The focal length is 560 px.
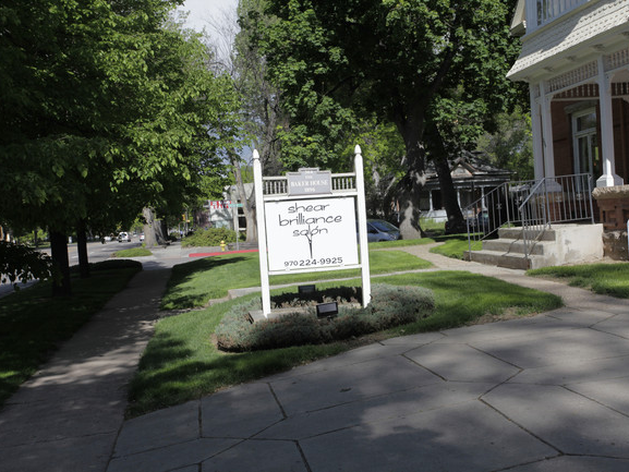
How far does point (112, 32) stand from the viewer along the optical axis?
1168 centimetres

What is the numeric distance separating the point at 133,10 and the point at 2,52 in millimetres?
13429

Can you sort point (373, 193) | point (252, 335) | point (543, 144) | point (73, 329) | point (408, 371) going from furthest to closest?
1. point (373, 193)
2. point (543, 144)
3. point (73, 329)
4. point (252, 335)
5. point (408, 371)

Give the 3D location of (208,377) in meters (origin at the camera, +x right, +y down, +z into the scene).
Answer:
(-1.08, 1.45, 5.77)

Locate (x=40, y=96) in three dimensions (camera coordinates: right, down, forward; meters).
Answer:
(-3.69, -1.88, 7.62)

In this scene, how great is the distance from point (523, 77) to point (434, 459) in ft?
43.0

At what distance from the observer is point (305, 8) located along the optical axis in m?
21.2

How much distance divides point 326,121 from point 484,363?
16643 millimetres

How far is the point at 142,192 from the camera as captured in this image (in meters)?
12.3

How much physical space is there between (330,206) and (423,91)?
15665 millimetres

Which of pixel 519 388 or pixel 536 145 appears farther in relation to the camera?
pixel 536 145

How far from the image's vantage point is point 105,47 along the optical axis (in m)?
11.3

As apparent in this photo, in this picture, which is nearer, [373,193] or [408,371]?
[408,371]

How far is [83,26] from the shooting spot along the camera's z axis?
10.1 metres

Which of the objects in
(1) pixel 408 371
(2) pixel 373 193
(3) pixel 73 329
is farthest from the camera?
(2) pixel 373 193

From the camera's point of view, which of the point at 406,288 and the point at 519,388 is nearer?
the point at 519,388

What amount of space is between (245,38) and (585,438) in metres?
36.4

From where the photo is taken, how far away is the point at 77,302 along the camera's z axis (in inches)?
557

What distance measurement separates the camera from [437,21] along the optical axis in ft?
59.5

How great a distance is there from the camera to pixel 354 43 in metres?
21.3

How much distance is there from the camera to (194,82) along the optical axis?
1818cm

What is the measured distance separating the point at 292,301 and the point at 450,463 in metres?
5.22

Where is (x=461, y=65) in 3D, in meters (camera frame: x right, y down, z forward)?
(5.67, -6.55, 21.49)
